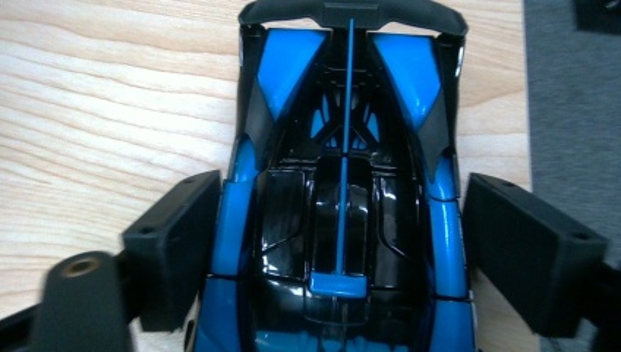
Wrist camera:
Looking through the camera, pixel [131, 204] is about 10.8 cm away.
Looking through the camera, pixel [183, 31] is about 13.9 cm away.
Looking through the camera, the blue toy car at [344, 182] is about 7.4 cm away.
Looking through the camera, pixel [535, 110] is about 81.7 cm away.
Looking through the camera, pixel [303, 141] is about 8.3 cm away.
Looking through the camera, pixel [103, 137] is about 11.9 cm away.
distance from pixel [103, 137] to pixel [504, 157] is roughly 14.8 cm
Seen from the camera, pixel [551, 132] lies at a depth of 79.1 cm.
